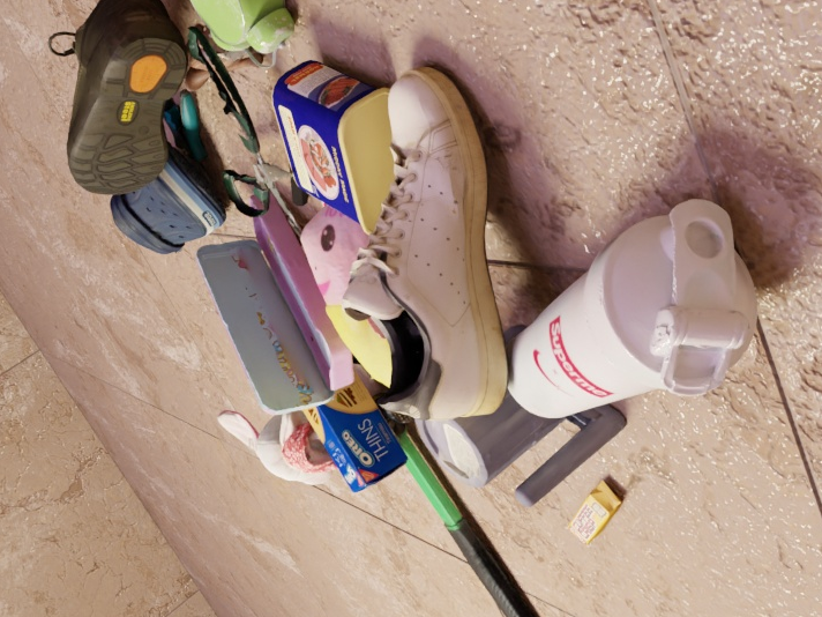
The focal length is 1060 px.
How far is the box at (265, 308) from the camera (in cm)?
99.8
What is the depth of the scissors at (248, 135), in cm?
92.0
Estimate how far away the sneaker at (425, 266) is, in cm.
72.0
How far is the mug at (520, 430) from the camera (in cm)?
80.0
